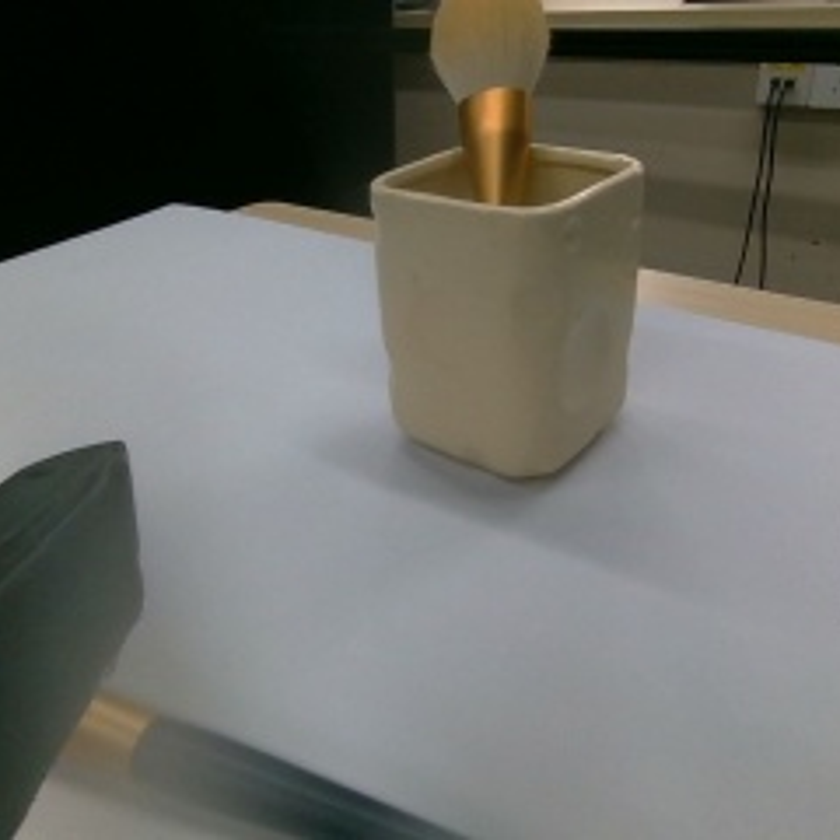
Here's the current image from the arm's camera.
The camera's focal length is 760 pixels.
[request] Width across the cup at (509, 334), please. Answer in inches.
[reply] approximately 3.9 inches
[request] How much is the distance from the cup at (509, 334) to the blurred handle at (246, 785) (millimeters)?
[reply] approximately 156 millimeters
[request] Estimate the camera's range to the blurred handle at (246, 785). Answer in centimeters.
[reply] approximately 18.2 centimeters
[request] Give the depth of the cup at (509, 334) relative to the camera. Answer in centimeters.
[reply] approximately 25.7 centimeters
